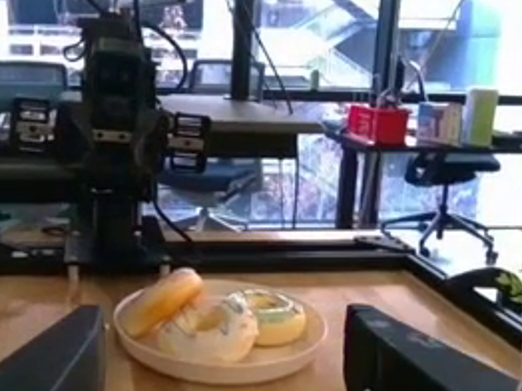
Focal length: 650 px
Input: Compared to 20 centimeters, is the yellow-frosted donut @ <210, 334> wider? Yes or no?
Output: No
